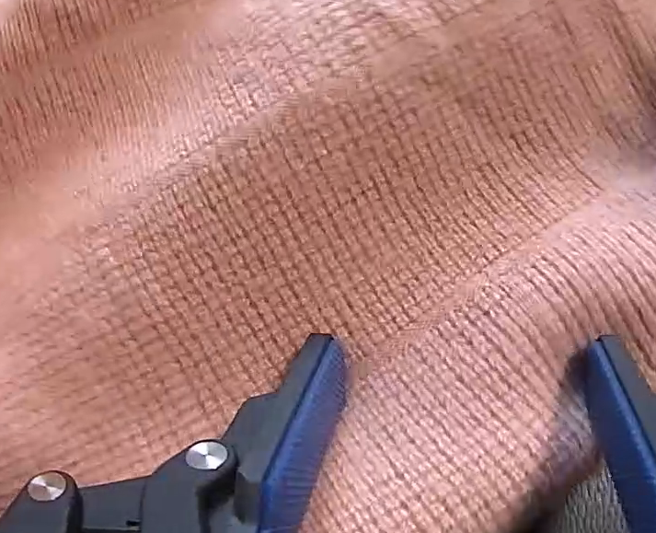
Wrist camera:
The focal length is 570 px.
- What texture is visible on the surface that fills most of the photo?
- The surface has a fine, grid-like texture of small raised squares and ridges.
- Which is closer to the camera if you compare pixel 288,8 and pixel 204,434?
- pixel 204,434
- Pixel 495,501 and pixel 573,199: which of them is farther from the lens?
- pixel 573,199
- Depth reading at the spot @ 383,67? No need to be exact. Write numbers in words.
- one hundred thirty-five millimetres
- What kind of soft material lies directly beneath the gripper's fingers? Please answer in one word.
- Fabric
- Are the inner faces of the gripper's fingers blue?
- Yes, the inner faces of the gripper's fingers are blue.
